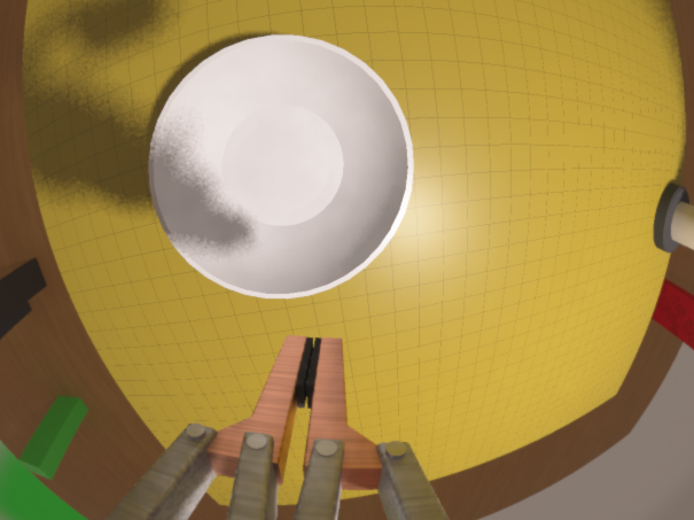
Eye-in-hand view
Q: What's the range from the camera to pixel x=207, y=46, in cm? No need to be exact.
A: Depth: 14 centimeters.
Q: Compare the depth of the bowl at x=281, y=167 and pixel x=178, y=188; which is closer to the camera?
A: Pixel x=178, y=188 is closest.
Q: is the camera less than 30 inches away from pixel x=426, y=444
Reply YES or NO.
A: YES
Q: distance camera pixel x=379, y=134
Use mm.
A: The camera is 154 millimeters from pixel x=379, y=134.
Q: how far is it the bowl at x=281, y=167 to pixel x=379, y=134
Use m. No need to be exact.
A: That's roughly 0.06 meters.
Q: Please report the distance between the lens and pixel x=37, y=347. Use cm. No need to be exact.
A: Pixel x=37, y=347 sits about 110 centimeters away.
